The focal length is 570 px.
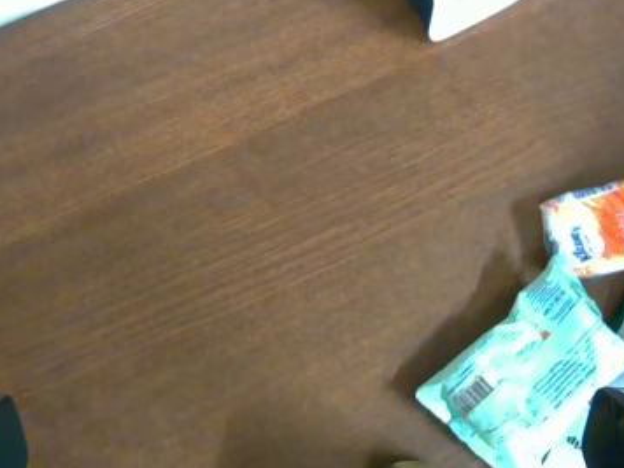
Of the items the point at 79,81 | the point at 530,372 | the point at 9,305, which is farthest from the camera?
the point at 79,81

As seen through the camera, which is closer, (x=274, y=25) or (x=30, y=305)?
(x=30, y=305)

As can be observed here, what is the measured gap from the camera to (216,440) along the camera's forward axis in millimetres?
360

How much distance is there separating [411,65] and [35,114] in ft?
0.872

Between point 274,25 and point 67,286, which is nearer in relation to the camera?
point 67,286

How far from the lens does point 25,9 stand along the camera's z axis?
0.400 meters

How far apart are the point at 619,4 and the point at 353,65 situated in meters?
0.207

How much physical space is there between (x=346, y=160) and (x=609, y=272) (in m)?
0.192

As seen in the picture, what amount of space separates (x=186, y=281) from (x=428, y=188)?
0.573ft

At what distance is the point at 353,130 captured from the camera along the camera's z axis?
15.60 inches

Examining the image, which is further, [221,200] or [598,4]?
[598,4]

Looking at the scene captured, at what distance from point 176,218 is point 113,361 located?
0.101 m

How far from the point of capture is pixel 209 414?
36.2cm

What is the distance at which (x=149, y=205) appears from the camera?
15.10 inches

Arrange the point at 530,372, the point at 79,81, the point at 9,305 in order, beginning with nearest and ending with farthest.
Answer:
the point at 530,372
the point at 9,305
the point at 79,81

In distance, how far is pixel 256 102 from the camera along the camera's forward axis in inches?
15.66

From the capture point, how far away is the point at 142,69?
39.9 cm

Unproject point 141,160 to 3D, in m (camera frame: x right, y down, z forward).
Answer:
(-0.117, -0.050, 0.389)

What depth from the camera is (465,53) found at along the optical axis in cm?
40.8

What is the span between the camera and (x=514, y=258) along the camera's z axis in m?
0.384

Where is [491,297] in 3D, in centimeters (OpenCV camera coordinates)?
(11.9, 4.2, 38.0)

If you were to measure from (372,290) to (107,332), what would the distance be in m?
0.175

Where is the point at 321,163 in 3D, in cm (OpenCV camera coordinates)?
(0.6, -4.8, 39.2)
